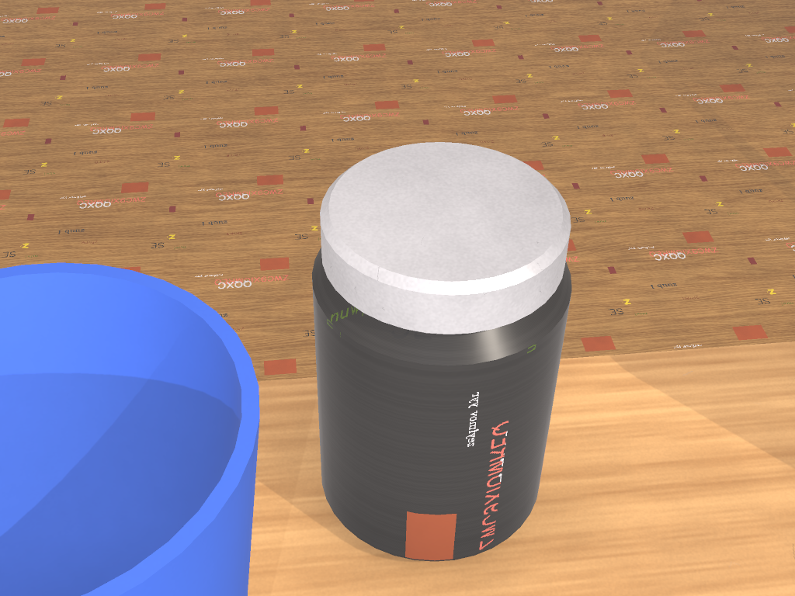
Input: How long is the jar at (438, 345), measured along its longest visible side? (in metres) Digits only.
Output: 0.11
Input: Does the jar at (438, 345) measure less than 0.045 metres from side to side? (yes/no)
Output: No
